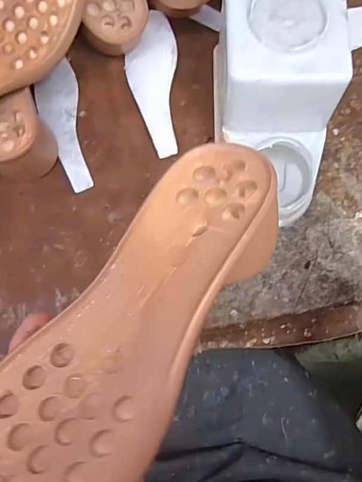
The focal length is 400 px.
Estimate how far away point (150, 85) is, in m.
0.42
